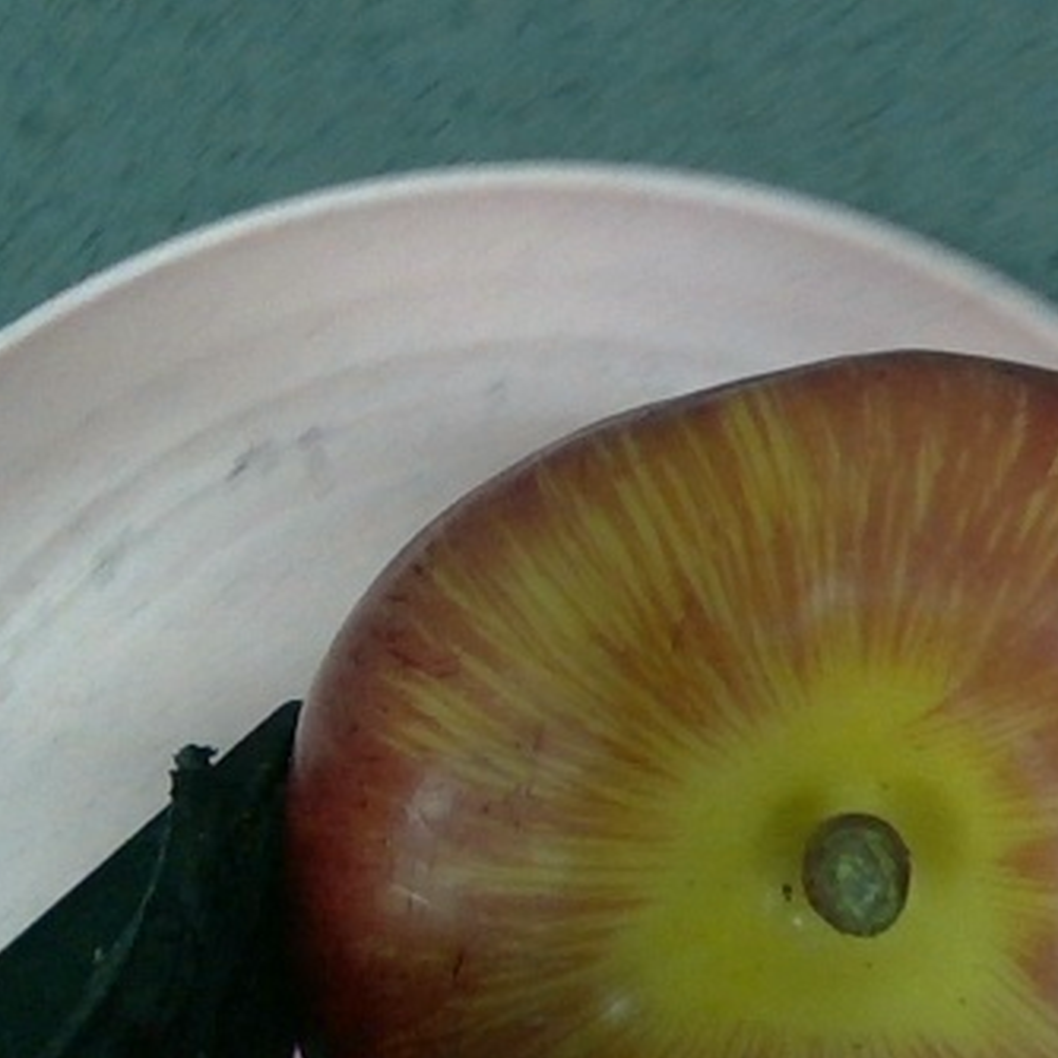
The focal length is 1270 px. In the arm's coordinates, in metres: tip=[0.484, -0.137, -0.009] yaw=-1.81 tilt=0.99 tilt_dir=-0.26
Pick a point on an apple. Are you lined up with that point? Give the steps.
Apple: at (850, 837)
Where the gripper would land if lowered straight down: (816, 751)
Offset right in the image ≈ -0.003 m
Offset up in the image ≈ -0.013 m
Image right, in the arm's axes = (cos(yaw), sin(yaw)) = (cos(-1.81), sin(-1.81)) = (-0.237, -0.972)
Image up, in the arm's axes = (-sin(yaw), cos(yaw)) = (0.972, -0.237)
Move = offset right * image right + offset up * image up = -0.003 * (-0.237, -0.972) + (-0.013) * (0.972, -0.237) = (-0.012, 0.006) m
Goal = tip + move = (0.484, -0.137) + (-0.012, 0.006) = (0.472, -0.131) m
Distance to move = sqrt((-0.012)^2 + 0.006^2) = 0.013 m
Lined up (within 0.02 m)? 0.013 < 0.02, so yes
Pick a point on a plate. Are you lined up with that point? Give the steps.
Plate: at (102, 549)
Where the gripper would land if lowered straight down: (816, 751)
Offset right in the image ≈ -0.085 m
Offset up in the image ≈ 0.041 m
Image right, in the arm's axes = (cos(yaw), sin(yaw)) = (cos(-1.81), sin(-1.81)) = (-0.237, -0.972)
Image up, in the arm's axes = (-sin(yaw), cos(yaw)) = (0.972, -0.237)
Move = offset right * image right + offset up * image up = -0.085 * (-0.237, -0.972) + 0.041 * (0.972, -0.237) = (0.060, 0.073) m
Goal = tip + move = (0.484, -0.137) + (0.060, 0.073) = (0.544, -0.064) m
Distance to move = sqrt(0.060^2 + 0.073^2) = 0.094 m
Lined up (within 0.02 m)? 0.094 >= 0.02, so no
